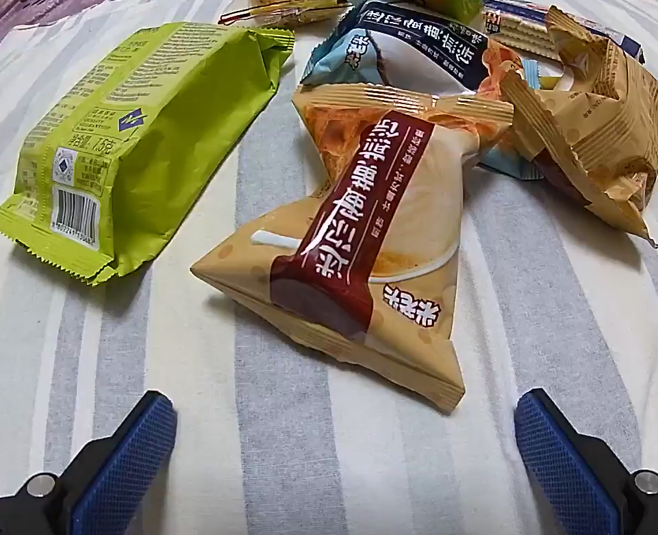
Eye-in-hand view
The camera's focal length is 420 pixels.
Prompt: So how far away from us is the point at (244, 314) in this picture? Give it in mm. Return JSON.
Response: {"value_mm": 126}

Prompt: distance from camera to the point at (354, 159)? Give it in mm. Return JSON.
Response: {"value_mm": 109}

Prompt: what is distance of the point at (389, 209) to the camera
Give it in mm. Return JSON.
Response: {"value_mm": 107}

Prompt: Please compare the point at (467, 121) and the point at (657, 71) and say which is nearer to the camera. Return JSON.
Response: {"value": "point at (467, 121)"}

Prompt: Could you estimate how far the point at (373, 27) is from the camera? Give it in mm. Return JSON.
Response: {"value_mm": 149}

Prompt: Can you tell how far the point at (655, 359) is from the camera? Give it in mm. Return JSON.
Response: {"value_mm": 103}

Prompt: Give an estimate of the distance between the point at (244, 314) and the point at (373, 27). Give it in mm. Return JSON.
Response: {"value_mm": 120}

